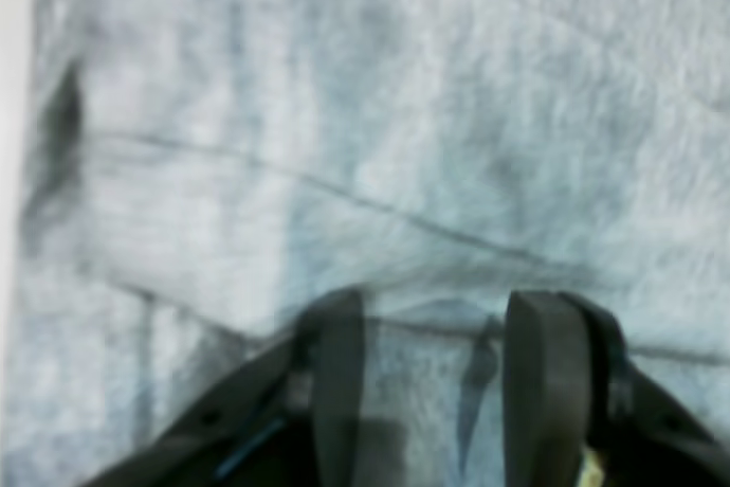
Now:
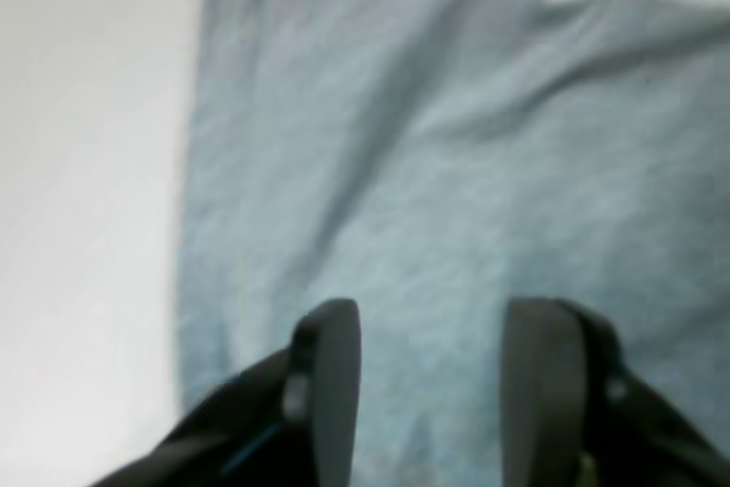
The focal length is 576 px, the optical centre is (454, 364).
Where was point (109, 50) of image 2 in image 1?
out of view
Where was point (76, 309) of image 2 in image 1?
out of view
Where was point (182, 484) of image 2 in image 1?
on the gripper
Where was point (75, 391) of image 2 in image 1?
out of view
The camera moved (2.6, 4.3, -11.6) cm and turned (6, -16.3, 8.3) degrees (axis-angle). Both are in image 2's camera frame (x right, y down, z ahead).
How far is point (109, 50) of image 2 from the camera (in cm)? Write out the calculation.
In image 1: out of view, so can't triangulate
Depth ≈ 21.5 cm
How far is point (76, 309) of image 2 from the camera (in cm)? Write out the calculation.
In image 1: out of view, so can't triangulate
Depth ≈ 22.2 cm
